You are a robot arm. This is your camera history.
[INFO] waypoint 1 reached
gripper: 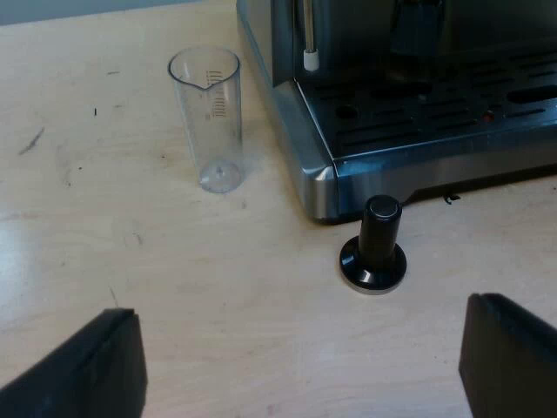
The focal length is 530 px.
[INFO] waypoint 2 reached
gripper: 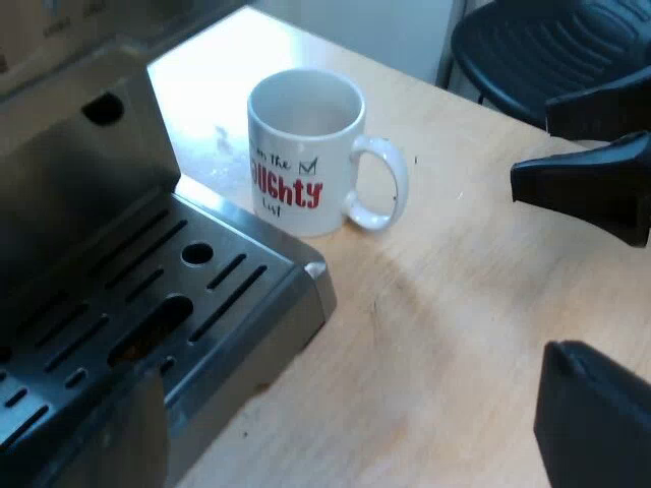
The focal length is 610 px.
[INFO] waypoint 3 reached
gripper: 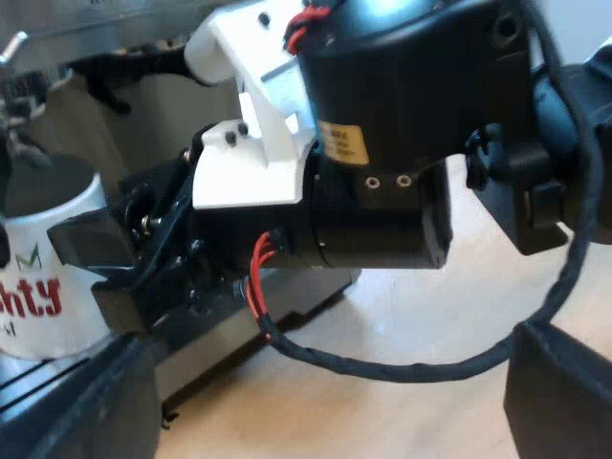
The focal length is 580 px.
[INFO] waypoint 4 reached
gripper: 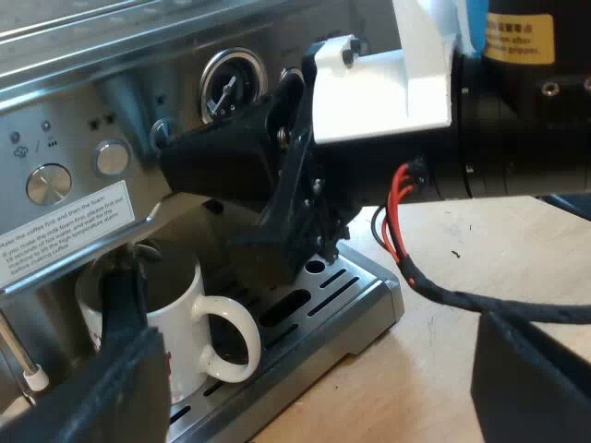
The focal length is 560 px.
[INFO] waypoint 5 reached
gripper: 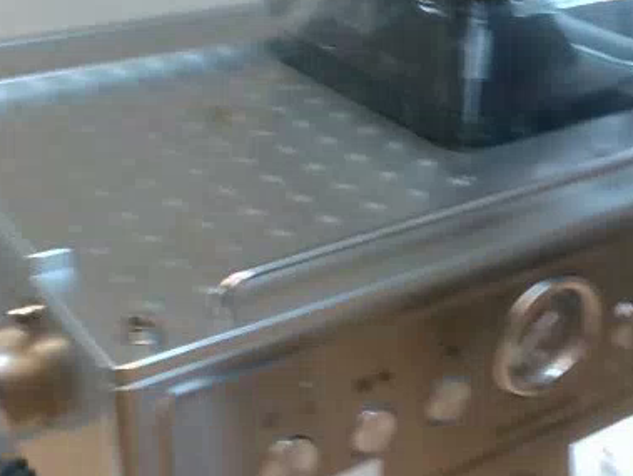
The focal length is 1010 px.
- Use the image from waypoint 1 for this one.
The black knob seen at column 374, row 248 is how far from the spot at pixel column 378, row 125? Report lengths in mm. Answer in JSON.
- {"estimate_mm": 114}
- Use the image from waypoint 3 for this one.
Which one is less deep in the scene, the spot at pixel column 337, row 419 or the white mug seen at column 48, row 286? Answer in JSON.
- {"estimate": "white mug seen at column 48, row 286"}
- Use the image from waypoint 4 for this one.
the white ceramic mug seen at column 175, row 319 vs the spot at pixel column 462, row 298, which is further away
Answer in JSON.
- {"estimate": "white ceramic mug seen at column 175, row 319"}
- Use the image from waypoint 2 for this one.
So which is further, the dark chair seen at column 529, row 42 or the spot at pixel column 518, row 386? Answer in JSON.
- {"estimate": "dark chair seen at column 529, row 42"}
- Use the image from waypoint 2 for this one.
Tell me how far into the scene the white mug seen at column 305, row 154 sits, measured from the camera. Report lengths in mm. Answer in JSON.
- {"estimate_mm": 399}
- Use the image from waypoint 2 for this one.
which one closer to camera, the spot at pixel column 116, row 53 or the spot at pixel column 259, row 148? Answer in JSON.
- {"estimate": "spot at pixel column 116, row 53"}
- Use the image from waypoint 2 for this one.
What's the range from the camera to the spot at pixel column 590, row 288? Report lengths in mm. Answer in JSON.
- {"estimate_mm": 451}
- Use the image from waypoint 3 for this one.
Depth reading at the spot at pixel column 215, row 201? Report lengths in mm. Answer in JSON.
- {"estimate_mm": 241}
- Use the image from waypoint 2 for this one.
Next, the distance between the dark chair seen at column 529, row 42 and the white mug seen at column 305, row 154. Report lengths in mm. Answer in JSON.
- {"estimate_mm": 777}
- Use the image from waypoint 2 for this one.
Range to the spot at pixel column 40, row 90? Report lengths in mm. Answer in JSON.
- {"estimate_mm": 172}
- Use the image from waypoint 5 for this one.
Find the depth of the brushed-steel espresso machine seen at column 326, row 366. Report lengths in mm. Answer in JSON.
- {"estimate_mm": 282}
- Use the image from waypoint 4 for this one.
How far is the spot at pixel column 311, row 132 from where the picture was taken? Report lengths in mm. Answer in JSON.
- {"estimate_mm": 207}
